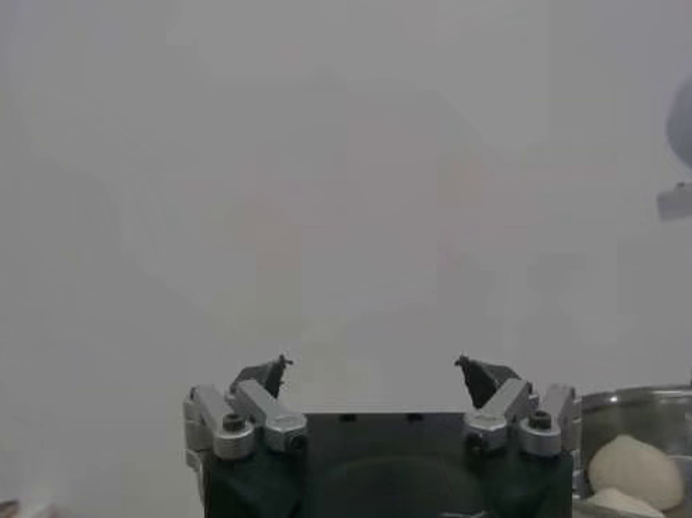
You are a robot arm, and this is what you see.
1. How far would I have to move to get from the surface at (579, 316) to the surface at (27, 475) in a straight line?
821 mm
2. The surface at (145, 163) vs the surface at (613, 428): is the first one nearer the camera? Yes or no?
no
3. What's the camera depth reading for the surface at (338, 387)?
654 mm
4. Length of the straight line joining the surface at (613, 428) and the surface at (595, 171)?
349 mm
